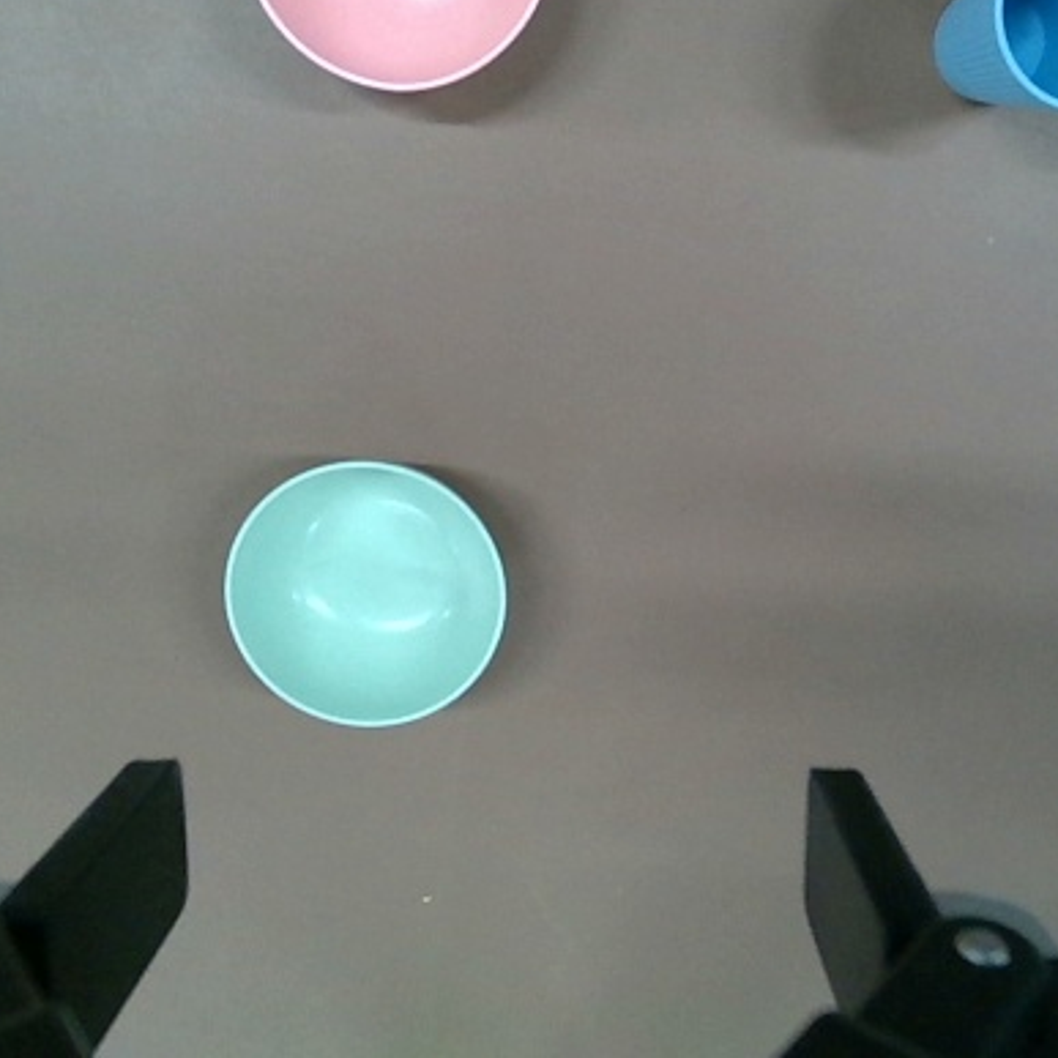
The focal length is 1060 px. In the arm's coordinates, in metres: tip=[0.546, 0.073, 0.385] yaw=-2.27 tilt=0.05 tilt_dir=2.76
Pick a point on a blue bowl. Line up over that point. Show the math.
Blue bowl: at (364, 586)
Going straight down, the gripper lands at: (535, 403)
Gap right in the image ≈ -0.091 m
Gap up in the image ≈ -0.094 m
Image right, in the arm's axes = (cos(yaw), sin(yaw)) = (cos(-2.27), sin(-2.27)) = (-0.644, -0.765)
Image up, in the arm's axes = (-sin(yaw), cos(yaw)) = (0.765, -0.644)
Move = gap right * image right + gap up * image up = -0.091 * (-0.644, -0.765) + (-0.094) * (0.765, -0.644) = (-0.013, 0.130) m
New position = tip + move = (0.546, 0.073) + (-0.013, 0.130) = (0.533, 0.203) m
Distance to move = sqrt((-0.013)^2 + 0.130^2) = 0.131 m
Lined up already (within 0.02 m)? 0.131 >= 0.02, so no
